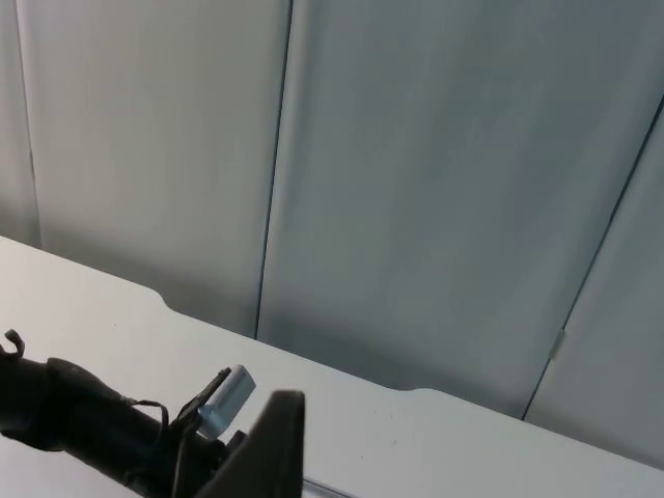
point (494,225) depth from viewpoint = 0.74 m
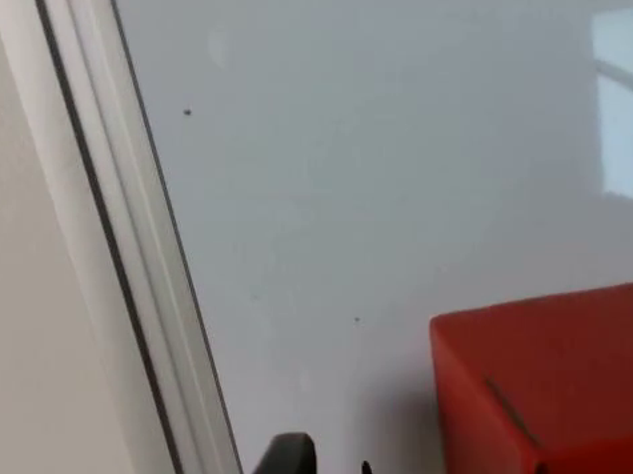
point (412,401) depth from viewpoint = 0.16 m
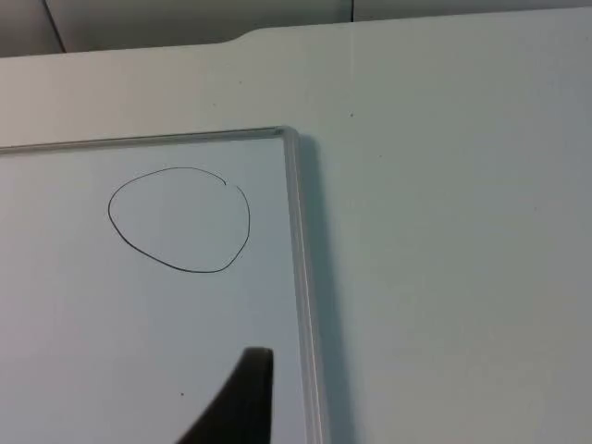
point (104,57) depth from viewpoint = 0.71 m
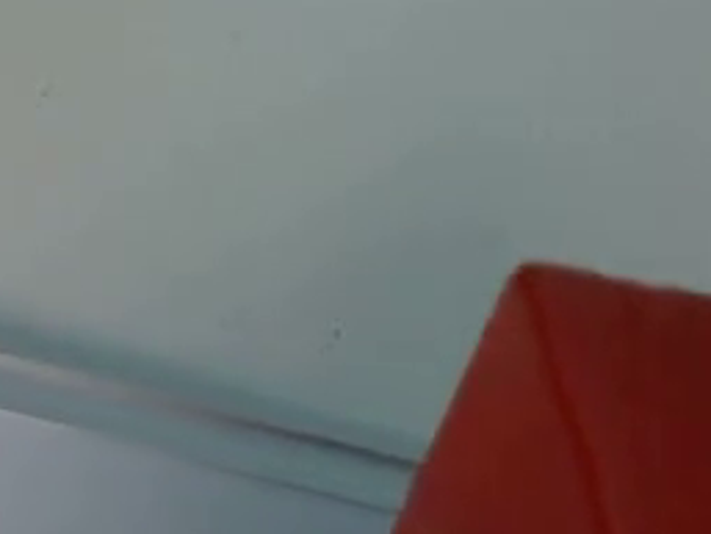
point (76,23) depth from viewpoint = 0.37 m
